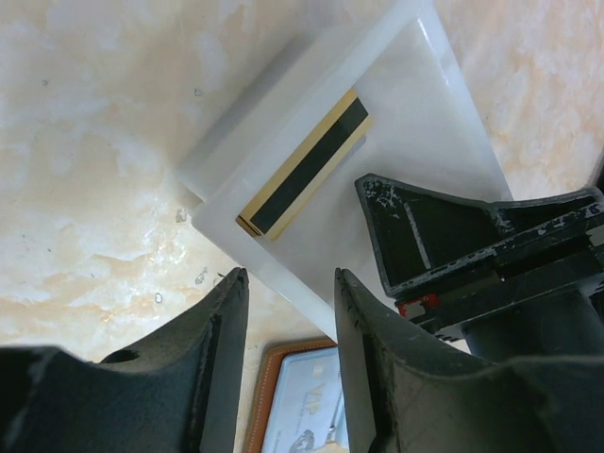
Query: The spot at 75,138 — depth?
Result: 6.8 inches
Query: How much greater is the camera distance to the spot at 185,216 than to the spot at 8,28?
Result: 2.4 inches
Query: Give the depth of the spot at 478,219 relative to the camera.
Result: 7.8 inches
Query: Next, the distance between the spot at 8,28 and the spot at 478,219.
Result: 8.4 inches
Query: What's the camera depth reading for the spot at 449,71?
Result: 7.0 inches
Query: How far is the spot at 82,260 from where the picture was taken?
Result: 7.5 inches
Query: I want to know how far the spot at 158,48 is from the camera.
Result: 7.1 inches
